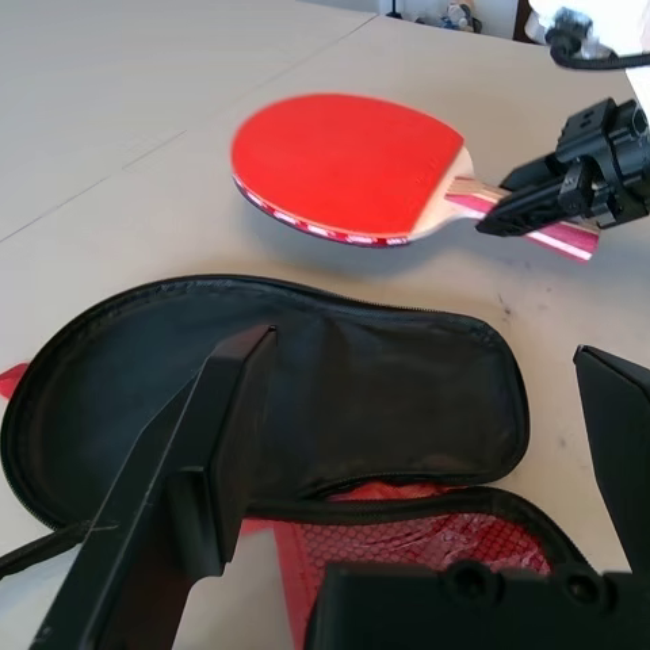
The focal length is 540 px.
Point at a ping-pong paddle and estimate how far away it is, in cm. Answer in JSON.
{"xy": [356, 169], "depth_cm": 38.0}
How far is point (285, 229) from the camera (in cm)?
40.3
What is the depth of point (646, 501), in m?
0.09
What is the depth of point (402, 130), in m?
0.41
